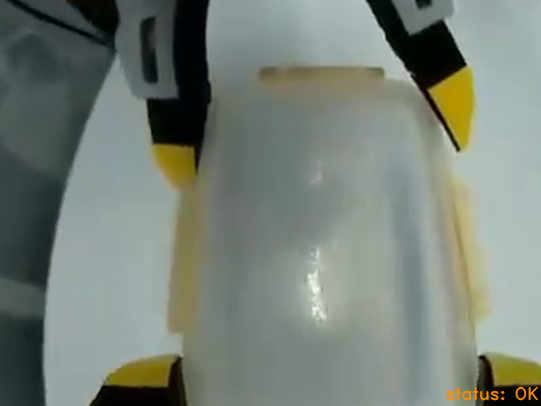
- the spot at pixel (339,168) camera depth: 151 mm
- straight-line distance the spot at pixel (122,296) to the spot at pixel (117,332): 24 mm
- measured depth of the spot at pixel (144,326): 186 mm
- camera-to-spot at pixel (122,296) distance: 195 mm
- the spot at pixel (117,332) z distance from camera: 186 mm
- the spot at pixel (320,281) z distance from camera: 136 mm
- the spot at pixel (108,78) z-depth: 279 mm
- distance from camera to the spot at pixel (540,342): 148 mm
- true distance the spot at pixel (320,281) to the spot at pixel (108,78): 275 mm
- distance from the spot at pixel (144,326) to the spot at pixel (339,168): 148 mm
